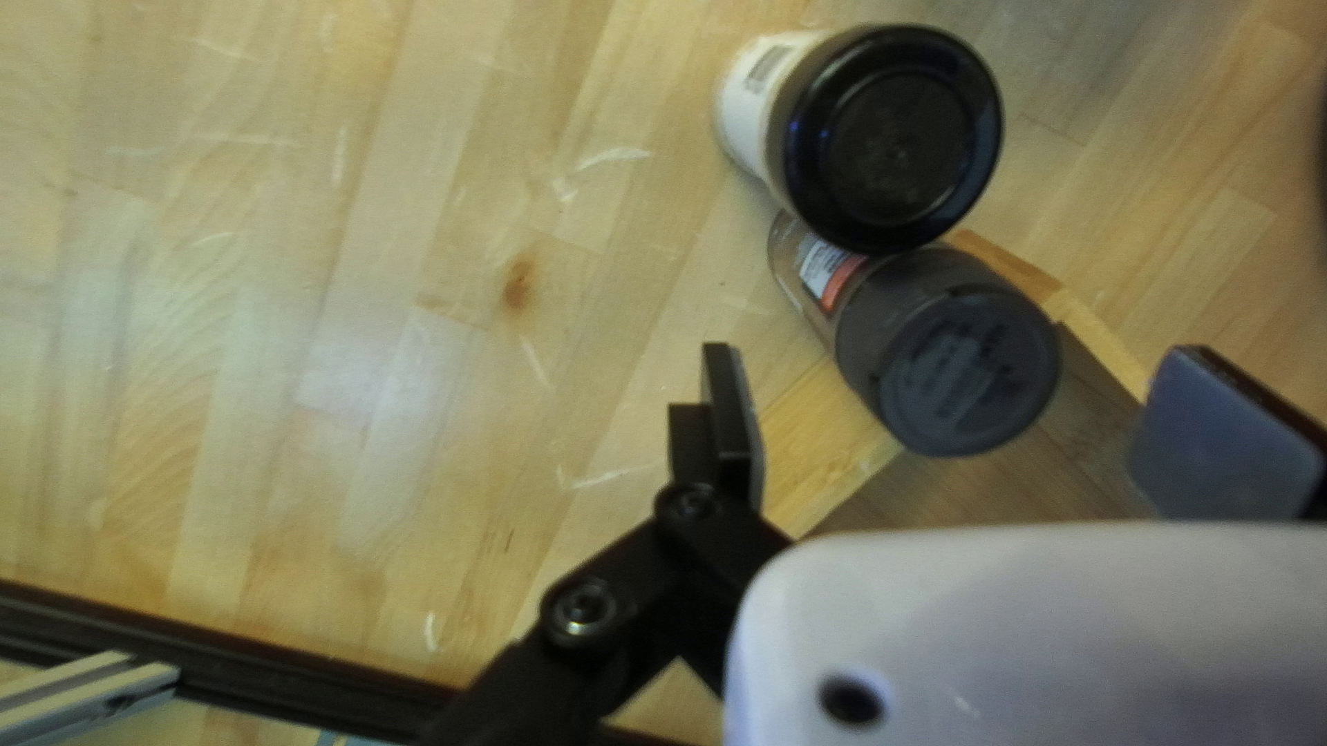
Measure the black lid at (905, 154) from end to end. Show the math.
Actual size: about 4.2 cm
Edge pixels: (822, 66), (963, 214)
Size in pixels = sqrt((963 - 822)^2 + (214 - 66)^2) = 204 px
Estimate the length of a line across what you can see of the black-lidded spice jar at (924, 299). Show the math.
Actual size: about 3.9 cm
Edge pixels: (845, 379), (969, 255)
Size in pixels = sqrt((969 - 845)^2 + (379 - 255)^2) = 175 px
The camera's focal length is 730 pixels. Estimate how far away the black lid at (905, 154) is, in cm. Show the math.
Distance = focal length * actual size / size in pixels = 730 * 4.2 / 204 = 15.0 cm
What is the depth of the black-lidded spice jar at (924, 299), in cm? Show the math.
Distance = focal length * actual size / size in pixels = 730 * 3.9 / 175 = 16.3 cm
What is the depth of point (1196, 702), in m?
0.065
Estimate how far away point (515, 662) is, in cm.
9.8
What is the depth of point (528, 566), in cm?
31.2
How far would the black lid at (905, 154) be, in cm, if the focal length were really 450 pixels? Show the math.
Distance = focal length * actual size / size in pixels = 450 * 4.2 / 204 = 9.3 cm
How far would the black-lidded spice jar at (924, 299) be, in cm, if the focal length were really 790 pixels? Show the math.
Distance = focal length * actual size / size in pixels = 790 * 3.9 / 175 = 17.6 cm
